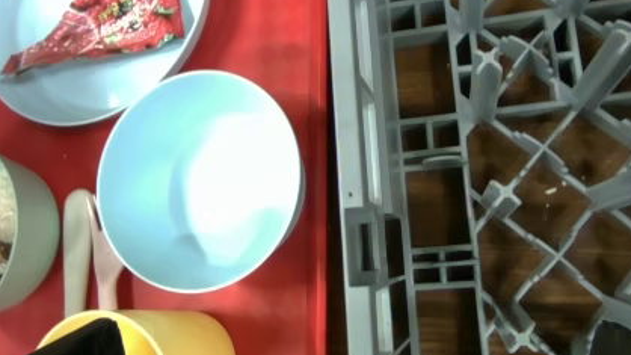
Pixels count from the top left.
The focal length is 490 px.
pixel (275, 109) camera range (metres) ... 0.257
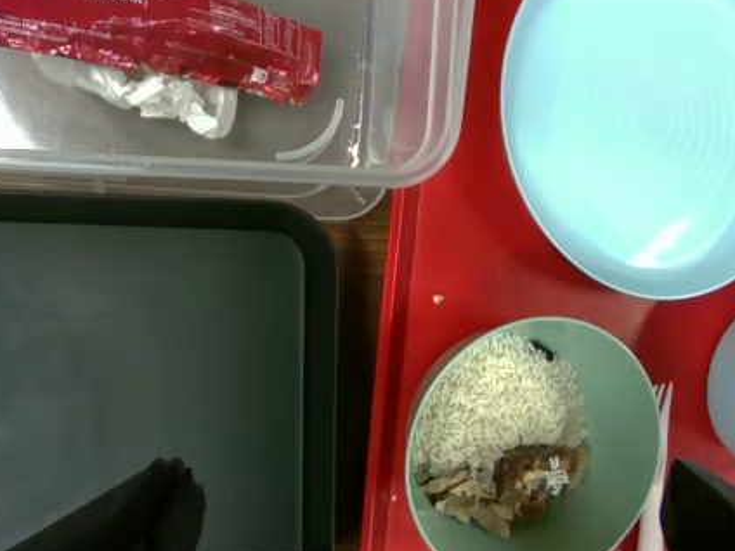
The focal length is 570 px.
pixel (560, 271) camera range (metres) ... 0.275
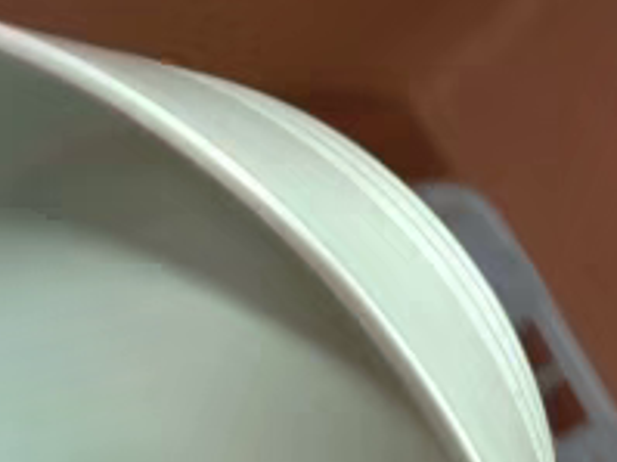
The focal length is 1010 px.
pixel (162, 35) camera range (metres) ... 0.524
